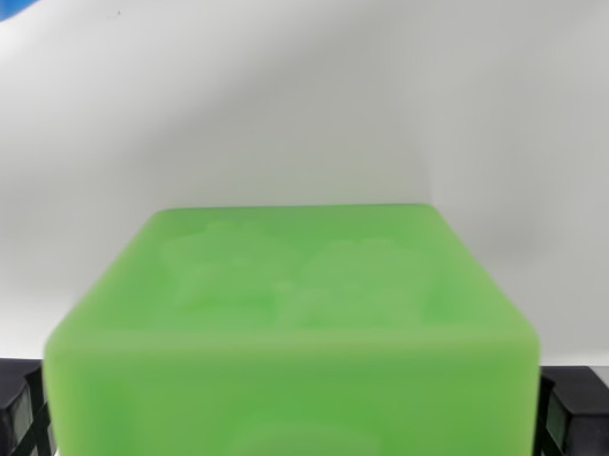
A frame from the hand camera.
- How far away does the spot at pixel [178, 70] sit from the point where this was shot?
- around 10.4 cm
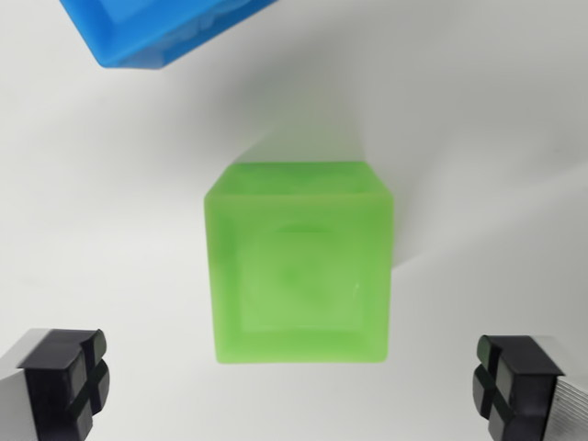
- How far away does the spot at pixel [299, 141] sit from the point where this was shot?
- around 17.8 cm
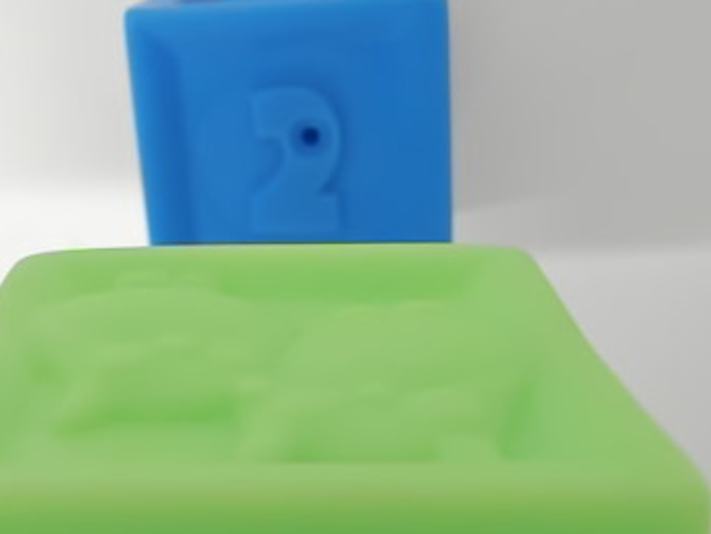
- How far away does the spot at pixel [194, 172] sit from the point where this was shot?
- around 18.6 cm
